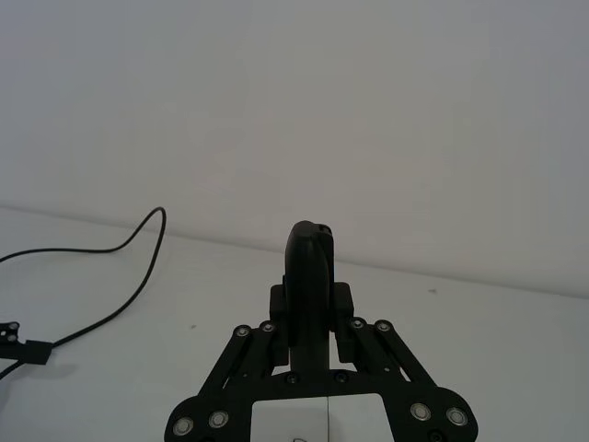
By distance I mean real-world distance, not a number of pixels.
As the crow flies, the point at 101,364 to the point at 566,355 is 42.6 cm.
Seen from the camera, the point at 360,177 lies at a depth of 46.5 cm.
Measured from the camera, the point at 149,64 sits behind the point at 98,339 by 13.8 cm.
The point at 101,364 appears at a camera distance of 31.0 cm.
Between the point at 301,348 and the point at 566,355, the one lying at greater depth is the point at 566,355.
